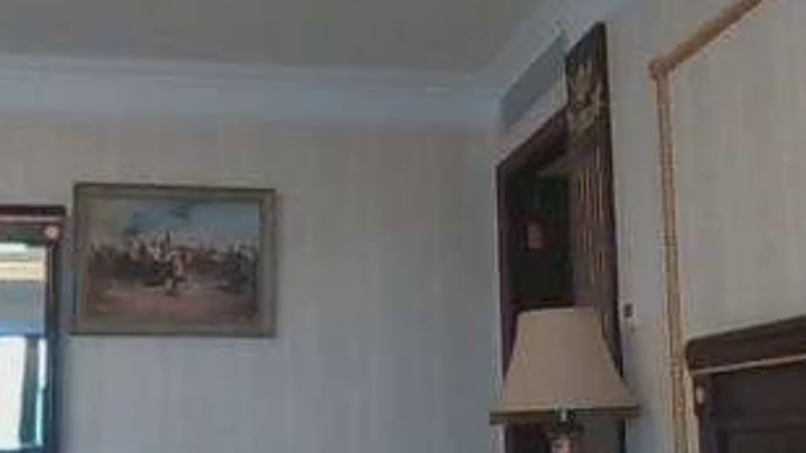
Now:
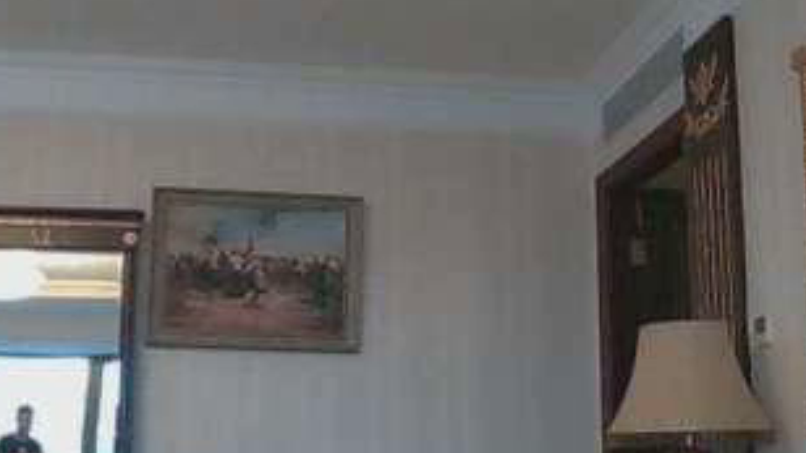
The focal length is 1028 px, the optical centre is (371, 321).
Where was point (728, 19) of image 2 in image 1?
[601, 26]
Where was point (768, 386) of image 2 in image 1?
[633, 366]
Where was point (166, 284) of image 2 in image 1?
[87, 274]
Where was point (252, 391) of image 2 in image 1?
[173, 375]
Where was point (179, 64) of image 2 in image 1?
[95, 62]
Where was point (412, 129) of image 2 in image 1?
[322, 122]
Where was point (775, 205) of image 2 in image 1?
[640, 201]
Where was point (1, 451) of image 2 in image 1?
out of view
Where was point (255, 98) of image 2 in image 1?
[170, 94]
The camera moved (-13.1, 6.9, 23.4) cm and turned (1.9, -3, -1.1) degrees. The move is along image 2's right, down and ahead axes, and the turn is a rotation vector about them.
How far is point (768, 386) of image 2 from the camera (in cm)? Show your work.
Match in image 1: (633, 366)
Lens distortion: small
Without the rotation = (633, 366) rotated by (-1.9, 3, 1.1) degrees = (691, 407)
Parallax in x = 691 − 768 = -77 px
Pixels from centre = 691 − 371 = 320 px
Depth = (focal length × move right − pixels from centre × move ahead) / parallax = (1028 × (-13.1) − 320 × 23.4) / (-77) = (-13466.8 − 7488) / (-77) = -20954.8 / (-77) = 272.1 cm
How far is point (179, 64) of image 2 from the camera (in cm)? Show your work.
Match in image 1: (95, 62)
Lens distortion: small
Without the rotation = (95, 62) rotated by (-1.9, 3, 1.1) degrees = (158, 96)
Parallax in y = 96 − 64 = 32 px
Pixels from centre = 96 − 321 = -225 px
Depth = (focal length × move down − pixels from centre × move ahead) / parallax = (1028 × 6.9 − (-225) × 23.4) / 32 = (7093.2 − (-5265)) / 32 = 12358.2 / 32 = 386.2 cm
